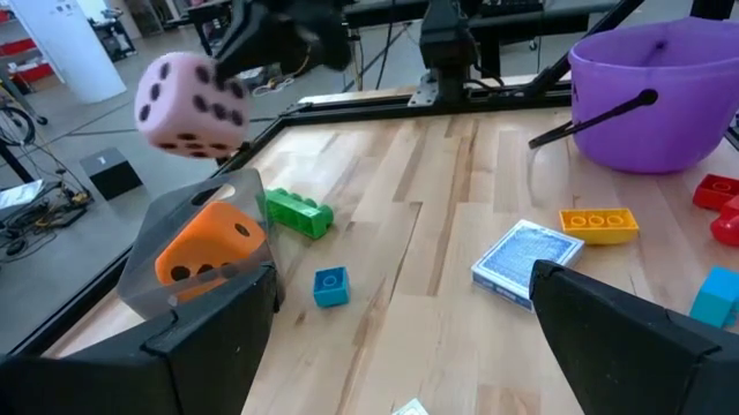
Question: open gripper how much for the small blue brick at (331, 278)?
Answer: About 3.6 centimetres, judging by the image.

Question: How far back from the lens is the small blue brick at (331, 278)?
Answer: 37.3 centimetres, roughly.

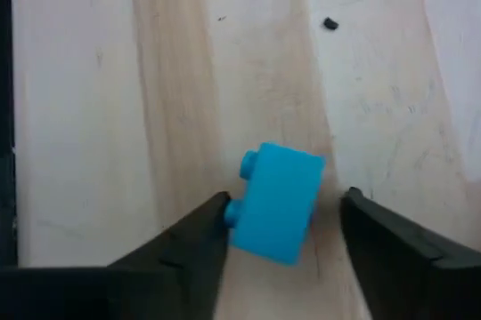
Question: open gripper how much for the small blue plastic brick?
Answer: About 2.0 centimetres, judging by the image.

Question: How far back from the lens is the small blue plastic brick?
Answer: 8.2 centimetres, roughly.

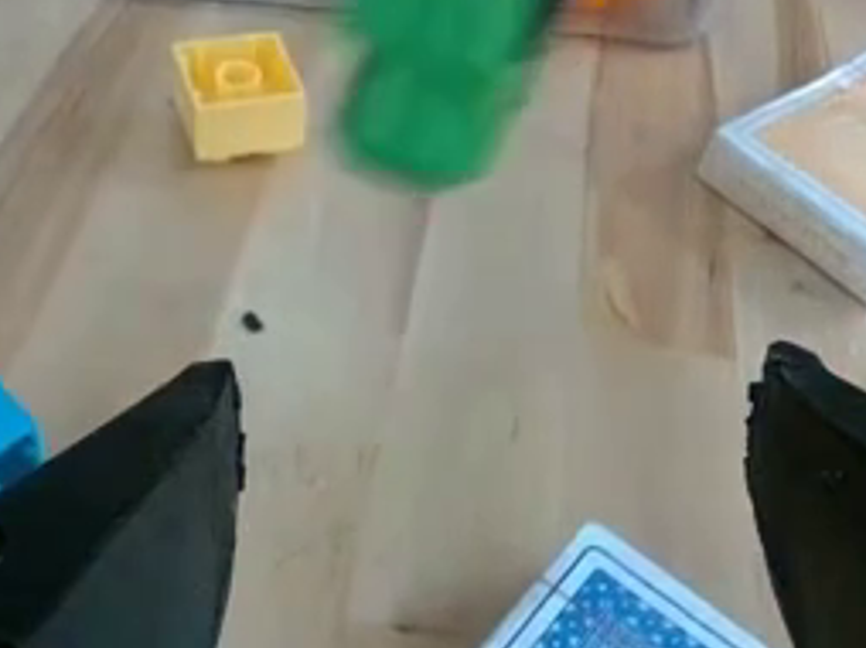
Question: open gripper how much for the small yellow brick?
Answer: About 3.6 centimetres, judging by the image.

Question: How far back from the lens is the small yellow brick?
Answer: 31.5 centimetres, roughly.

